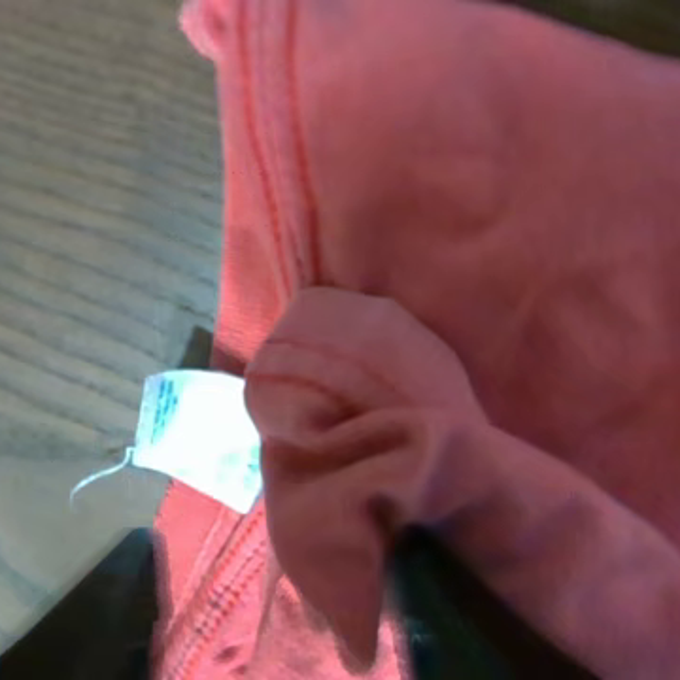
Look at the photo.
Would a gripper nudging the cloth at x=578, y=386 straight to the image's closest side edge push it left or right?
right
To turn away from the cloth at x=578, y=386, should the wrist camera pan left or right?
left
